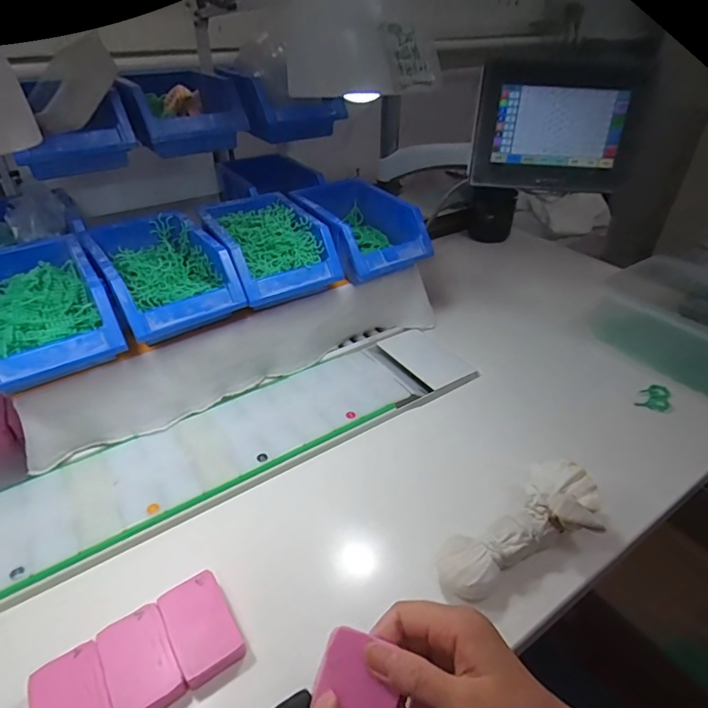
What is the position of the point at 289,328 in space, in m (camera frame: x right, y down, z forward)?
(-0.082, -0.032, 0.604)

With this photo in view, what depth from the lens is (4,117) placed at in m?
0.26

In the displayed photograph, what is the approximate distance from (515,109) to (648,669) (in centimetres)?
66.5

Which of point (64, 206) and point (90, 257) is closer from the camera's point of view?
point (90, 257)

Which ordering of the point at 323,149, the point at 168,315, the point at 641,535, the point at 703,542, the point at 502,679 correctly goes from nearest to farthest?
the point at 502,679 → the point at 641,535 → the point at 168,315 → the point at 703,542 → the point at 323,149

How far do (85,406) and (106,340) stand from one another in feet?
0.27

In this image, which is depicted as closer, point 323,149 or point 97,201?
point 97,201

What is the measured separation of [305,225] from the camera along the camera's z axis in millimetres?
598

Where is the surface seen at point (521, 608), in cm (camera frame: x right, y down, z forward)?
(13.7, 20.9, 39.1)

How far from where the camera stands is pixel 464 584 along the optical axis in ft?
1.26

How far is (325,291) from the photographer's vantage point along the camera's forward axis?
2.004 feet

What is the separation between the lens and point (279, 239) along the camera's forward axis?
0.59 metres

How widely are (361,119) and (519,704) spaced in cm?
98.4

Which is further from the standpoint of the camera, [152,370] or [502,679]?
[152,370]

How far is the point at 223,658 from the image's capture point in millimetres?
355

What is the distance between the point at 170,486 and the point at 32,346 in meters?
0.18

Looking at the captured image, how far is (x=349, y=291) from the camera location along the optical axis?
631 millimetres

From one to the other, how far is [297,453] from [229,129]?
1.356 feet

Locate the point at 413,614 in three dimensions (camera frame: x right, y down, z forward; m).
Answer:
(0.036, 0.158, 0.289)

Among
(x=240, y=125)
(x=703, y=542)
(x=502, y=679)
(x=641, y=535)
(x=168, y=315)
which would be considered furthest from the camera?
(x=703, y=542)

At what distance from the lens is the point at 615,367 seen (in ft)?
2.21

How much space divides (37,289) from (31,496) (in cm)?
20.7

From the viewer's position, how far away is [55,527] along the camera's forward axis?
0.44m
